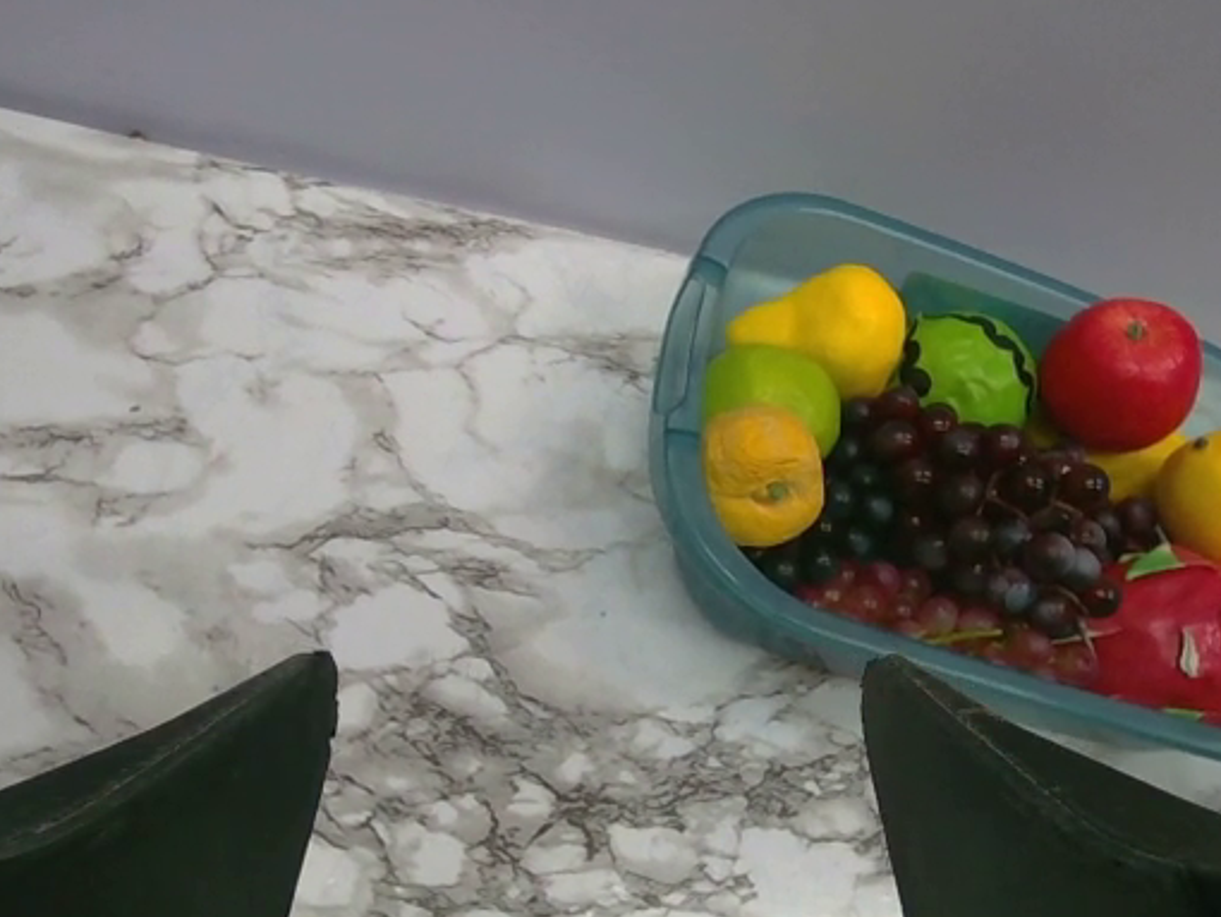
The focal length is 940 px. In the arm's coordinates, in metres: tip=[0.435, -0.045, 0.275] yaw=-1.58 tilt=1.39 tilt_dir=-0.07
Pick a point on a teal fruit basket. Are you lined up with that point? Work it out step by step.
Teal fruit basket: at (769, 240)
Spot straight below the gripper: (427, 913)
Gap right in the picture ≈ 0.131 m
Gap up in the picture ≈ 0.320 m
Picture right, in the arm's axes = (cos(yaw), sin(yaw)) = (cos(-1.58), sin(-1.58)) = (-0.009, -1.000)
Picture up, in the arm's axes = (-sin(yaw), cos(yaw)) = (1.000, -0.009)
Move = gap right * picture right + gap up * picture up = 0.131 * (-0.009, -1.000) + 0.320 * (1.000, -0.009) = (0.319, -0.134) m
New position = tip + move = (0.435, -0.045) + (0.319, -0.134) = (0.754, -0.179) m
Distance to move = sqrt(0.319^2 + (-0.134)^2) = 0.346 m
Lined up (within 0.02 m)? 0.346 >= 0.02, so no
